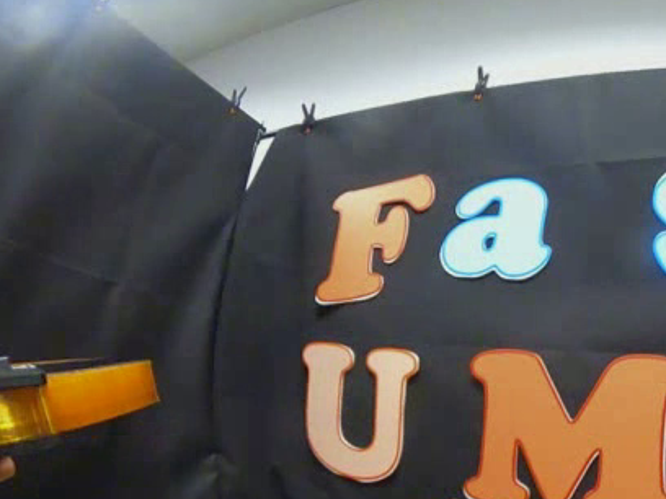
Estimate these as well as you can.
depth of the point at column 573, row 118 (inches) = 33.7
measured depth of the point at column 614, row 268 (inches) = 27.7
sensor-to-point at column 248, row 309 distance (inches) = 49.3
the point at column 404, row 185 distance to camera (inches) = 41.1
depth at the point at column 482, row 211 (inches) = 35.4
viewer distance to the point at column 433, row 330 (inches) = 34.4
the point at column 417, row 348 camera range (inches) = 34.8
